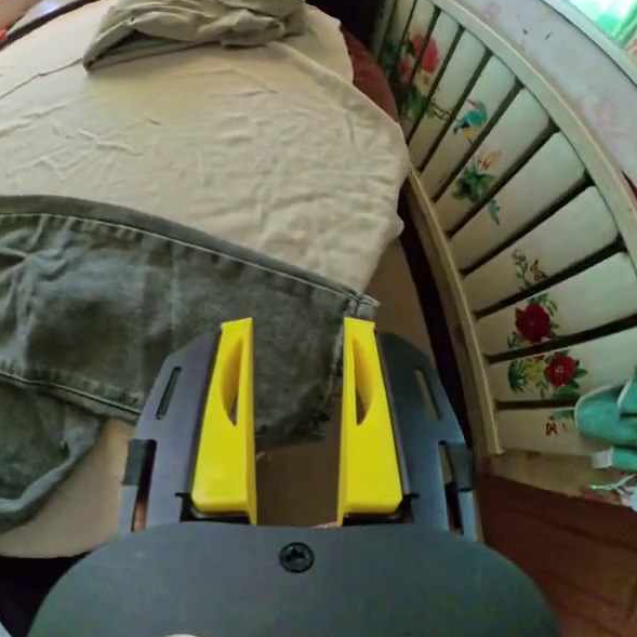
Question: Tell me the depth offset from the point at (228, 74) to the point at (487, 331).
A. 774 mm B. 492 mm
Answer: B. 492 mm

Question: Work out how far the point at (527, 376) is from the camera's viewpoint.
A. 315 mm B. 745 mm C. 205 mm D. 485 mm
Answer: B. 745 mm

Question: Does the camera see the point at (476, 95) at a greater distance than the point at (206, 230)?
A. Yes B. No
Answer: A. Yes

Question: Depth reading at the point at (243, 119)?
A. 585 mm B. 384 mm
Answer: B. 384 mm

